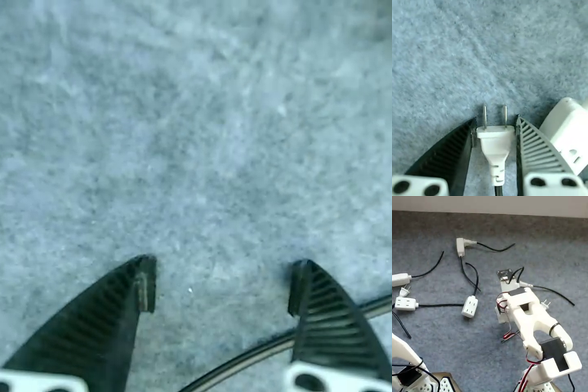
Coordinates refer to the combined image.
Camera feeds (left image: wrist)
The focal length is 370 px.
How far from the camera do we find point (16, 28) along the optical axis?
10.0 cm

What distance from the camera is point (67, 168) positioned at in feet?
0.381

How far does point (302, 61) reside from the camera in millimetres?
104

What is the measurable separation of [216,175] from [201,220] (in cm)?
1.7

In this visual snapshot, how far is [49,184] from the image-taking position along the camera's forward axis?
4.65 inches

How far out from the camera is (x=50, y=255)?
12.8 cm

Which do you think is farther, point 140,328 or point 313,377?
point 140,328

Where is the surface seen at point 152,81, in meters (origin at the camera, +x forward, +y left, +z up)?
(0.106, 0.013, 0.033)

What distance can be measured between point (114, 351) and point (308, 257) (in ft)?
0.237

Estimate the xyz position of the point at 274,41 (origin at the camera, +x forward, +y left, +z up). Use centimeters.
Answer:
(10.2, -2.1, 4.3)

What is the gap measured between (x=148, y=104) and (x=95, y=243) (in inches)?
2.04

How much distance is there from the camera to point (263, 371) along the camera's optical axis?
14.5cm

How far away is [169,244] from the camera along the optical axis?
12.7cm

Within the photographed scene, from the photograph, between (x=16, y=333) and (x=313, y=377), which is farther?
(x=16, y=333)

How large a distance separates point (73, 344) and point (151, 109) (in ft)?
0.220

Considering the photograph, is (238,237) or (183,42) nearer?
(183,42)

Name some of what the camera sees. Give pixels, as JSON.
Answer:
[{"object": "black cord", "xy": [257, 352]}]

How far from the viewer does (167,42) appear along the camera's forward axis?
0.102m
